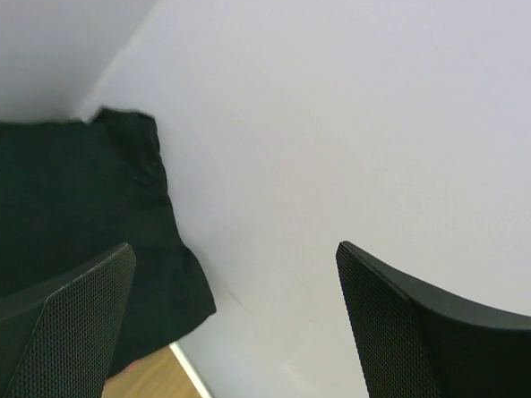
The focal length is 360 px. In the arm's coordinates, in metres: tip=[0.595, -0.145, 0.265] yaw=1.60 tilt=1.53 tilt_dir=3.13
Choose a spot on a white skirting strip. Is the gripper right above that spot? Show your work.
White skirting strip: at (196, 376)
Spot straight below the gripper: (70, 338)
Gap right in the picture: about 0.165 m
Gap up in the picture: about 0.003 m
Picture right, in the arm's axes = (cos(yaw), sin(yaw)) = (cos(1.60), sin(1.60)) = (-0.029, 1.000)
Picture up, in the arm's axes = (-sin(yaw), cos(yaw)) = (-1.000, -0.029)
Move = gap right * picture right + gap up * picture up = 0.165 * (-0.029, 1.000) + 0.003 * (-1.000, -0.029) = (-0.008, 0.165) m
Target = tip + move = (0.595, -0.145) + (-0.008, 0.165) = (0.587, 0.020) m
Length of the move = sqrt((-0.008)^2 + 0.165^2) = 0.165 m
Lined up (within 0.02 m)? 0.165 >= 0.02, so no
